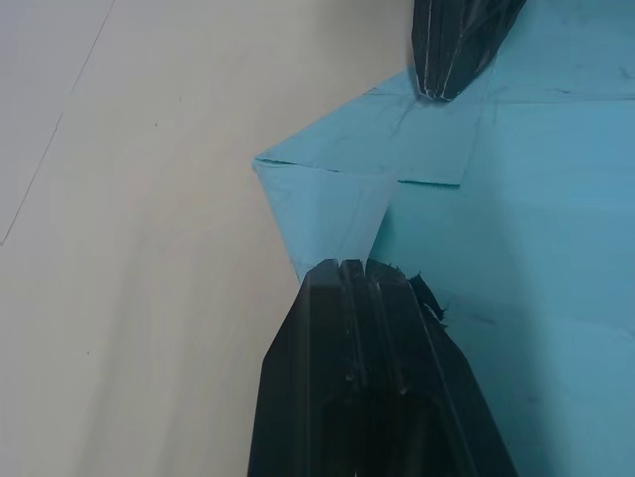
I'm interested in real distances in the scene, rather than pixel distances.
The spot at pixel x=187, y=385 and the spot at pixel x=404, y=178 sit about eighty-two millimetres from each other.
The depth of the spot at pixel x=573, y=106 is one hundred millimetres.
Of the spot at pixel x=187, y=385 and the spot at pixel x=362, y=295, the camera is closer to the spot at pixel x=362, y=295.
